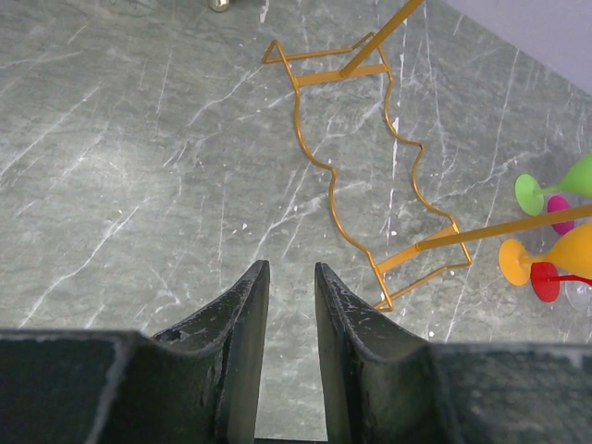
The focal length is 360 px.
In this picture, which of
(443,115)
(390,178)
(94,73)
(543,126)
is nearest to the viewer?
(94,73)

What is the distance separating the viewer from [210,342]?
7.0 cm

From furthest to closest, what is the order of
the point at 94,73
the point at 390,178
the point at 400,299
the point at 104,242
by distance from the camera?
the point at 390,178 > the point at 400,299 > the point at 94,73 > the point at 104,242

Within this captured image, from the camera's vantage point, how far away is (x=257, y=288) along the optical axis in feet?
0.371

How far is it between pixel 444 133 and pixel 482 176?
0.096 metres

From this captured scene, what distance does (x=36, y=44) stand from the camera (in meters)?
0.348

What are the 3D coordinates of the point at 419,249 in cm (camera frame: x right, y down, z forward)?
(14.8, 3.0, 43.0)

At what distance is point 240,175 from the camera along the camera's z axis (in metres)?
0.409

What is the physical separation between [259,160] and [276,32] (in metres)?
0.182

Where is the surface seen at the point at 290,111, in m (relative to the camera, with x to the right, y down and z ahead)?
(-0.005, -0.142, 0.453)

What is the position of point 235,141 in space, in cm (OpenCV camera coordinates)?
(-6.9, -9.4, 41.5)

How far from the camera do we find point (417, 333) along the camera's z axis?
1.528 ft

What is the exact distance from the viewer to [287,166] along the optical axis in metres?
0.436

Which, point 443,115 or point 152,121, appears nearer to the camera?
point 152,121

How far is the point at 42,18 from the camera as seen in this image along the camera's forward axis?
13.98 inches

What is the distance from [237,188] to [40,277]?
0.202m

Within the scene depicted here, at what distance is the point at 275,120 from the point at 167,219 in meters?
0.177

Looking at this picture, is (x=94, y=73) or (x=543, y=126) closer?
(x=94, y=73)

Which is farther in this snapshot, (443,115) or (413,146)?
(443,115)

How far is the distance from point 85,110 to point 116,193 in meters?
0.089

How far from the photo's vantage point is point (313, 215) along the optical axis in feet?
1.434

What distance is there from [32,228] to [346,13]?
48.8cm

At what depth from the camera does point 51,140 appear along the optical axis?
33.7 cm
